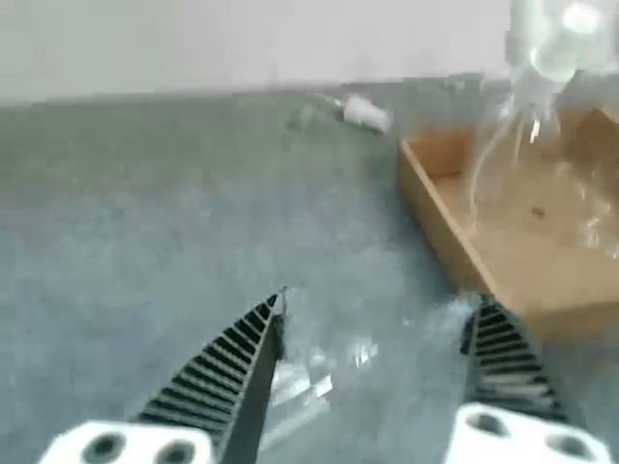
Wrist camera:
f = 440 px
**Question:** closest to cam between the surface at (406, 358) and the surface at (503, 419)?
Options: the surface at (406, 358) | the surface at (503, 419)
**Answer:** the surface at (503, 419)

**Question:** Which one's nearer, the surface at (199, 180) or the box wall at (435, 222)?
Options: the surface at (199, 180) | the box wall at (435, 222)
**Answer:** the box wall at (435, 222)

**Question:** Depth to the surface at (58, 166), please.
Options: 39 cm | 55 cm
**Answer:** 39 cm

